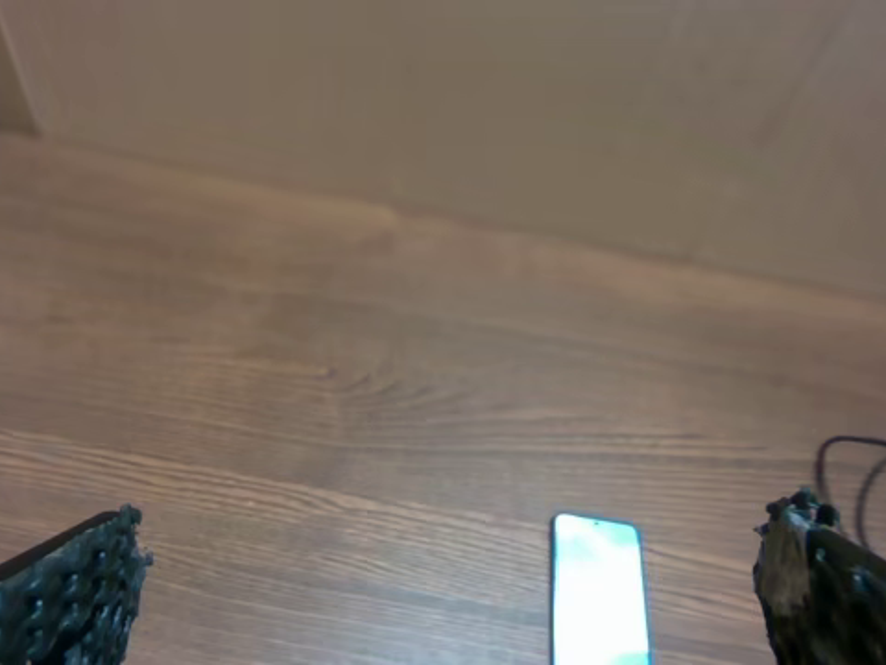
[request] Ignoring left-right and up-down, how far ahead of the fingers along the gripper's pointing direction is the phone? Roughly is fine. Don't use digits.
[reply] Ten inches.
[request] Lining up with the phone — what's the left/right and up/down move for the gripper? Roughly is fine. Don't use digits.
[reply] Right by five inches, down by thirteen inches.
